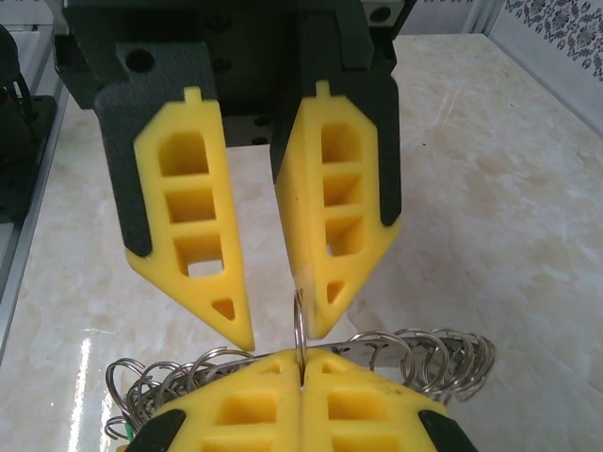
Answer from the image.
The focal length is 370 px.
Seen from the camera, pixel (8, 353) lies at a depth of 10.7 in.
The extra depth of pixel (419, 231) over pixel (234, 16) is 11.5 in.
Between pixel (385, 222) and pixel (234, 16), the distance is 2.5 in.
